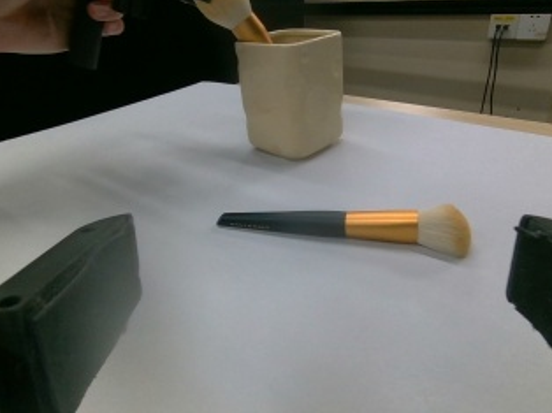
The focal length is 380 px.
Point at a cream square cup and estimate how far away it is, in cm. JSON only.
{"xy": [289, 67], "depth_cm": 32.3}
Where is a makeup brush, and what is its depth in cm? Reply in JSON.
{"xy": [435, 229], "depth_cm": 23.4}
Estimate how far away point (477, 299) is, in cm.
20.5
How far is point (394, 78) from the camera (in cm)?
155.4
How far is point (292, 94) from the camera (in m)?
0.335
